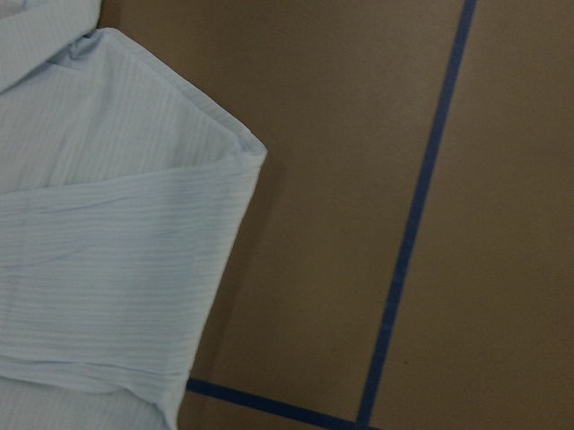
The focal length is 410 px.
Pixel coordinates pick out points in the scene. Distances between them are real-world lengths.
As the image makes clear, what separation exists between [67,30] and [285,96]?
0.19 meters

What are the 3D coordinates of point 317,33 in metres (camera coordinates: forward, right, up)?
(0.346, 0.024, 0.150)

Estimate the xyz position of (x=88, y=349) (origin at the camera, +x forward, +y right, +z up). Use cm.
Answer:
(31.6, -15.3, -10.4)

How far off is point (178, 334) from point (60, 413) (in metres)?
0.10

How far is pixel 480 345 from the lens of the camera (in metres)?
0.31

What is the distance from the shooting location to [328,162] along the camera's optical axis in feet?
1.09

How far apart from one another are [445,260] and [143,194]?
0.799 feet

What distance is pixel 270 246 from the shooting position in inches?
12.80

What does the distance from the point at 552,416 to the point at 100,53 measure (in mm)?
456

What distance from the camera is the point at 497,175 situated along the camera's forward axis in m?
0.33

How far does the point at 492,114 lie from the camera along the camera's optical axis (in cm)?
33.5

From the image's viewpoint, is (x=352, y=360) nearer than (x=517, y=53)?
Yes

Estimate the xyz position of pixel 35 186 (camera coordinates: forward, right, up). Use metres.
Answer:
(0.334, -0.204, 0.022)

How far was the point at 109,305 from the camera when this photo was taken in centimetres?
32.1

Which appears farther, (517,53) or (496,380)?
(517,53)

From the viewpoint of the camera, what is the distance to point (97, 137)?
0.34 metres

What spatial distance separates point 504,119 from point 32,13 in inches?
15.92

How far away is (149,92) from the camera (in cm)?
34.2

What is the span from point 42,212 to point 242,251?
0.16m

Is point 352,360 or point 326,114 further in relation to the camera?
point 326,114

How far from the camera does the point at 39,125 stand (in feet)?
1.11
